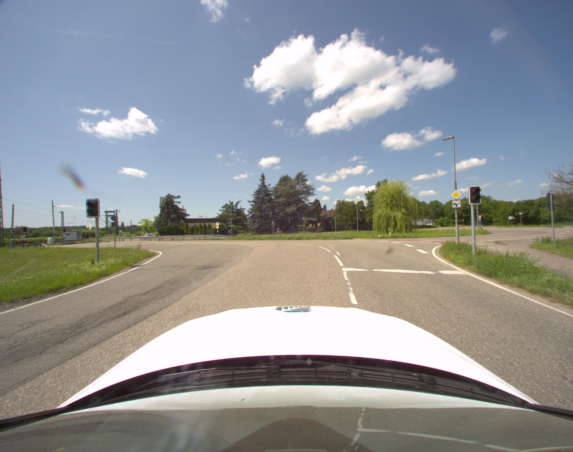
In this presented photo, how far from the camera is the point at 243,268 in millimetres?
7824

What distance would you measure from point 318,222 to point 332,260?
49.4 meters

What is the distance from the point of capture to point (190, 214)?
5100cm

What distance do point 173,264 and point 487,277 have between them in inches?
439

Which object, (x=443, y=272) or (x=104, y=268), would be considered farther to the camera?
(x=104, y=268)

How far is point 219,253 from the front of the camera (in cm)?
1237

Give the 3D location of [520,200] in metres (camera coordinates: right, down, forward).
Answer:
(61.30, -6.43, 57.27)

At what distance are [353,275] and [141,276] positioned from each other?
22.6 ft

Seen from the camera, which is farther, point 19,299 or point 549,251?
point 549,251

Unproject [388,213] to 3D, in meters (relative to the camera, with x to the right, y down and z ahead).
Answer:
(15.84, -1.72, 34.57)

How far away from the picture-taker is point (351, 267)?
7553 millimetres

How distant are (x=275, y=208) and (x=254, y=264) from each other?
4280cm

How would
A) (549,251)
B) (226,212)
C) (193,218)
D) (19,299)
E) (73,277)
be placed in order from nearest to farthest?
(19,299) < (73,277) < (549,251) < (193,218) < (226,212)

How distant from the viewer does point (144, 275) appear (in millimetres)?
7386

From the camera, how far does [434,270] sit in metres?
6.88

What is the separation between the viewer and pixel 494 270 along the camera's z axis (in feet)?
19.3

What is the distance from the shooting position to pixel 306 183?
60.6 meters

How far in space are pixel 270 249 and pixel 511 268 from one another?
10994mm

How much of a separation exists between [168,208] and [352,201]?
151 ft

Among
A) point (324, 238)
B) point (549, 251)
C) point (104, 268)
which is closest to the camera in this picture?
point (104, 268)

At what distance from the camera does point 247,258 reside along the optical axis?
1026 centimetres

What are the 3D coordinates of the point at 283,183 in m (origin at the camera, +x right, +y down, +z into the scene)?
(-2.04, -11.76, 61.40)

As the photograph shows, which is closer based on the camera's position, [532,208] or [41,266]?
[41,266]
